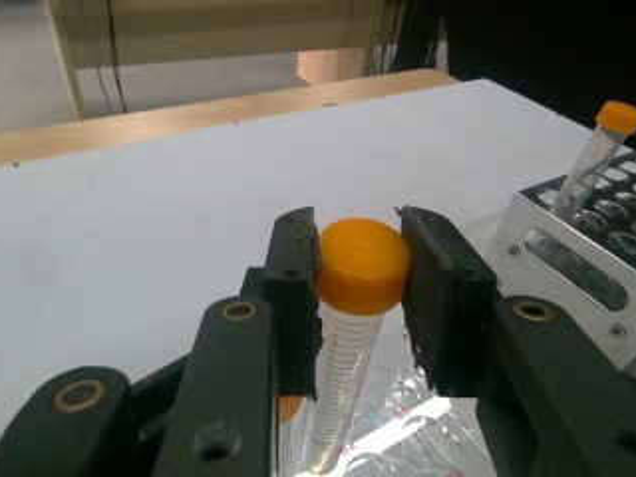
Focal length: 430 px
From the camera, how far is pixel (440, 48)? Roughly 1.52 m.
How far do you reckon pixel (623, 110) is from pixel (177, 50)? Roughly 1.48 m.
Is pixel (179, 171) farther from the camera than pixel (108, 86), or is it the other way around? Pixel (108, 86).
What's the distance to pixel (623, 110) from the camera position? Roughly 0.24 m.
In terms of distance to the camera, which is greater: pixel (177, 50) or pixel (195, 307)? Pixel (177, 50).
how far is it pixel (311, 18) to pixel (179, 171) Roughly 1.45 m.
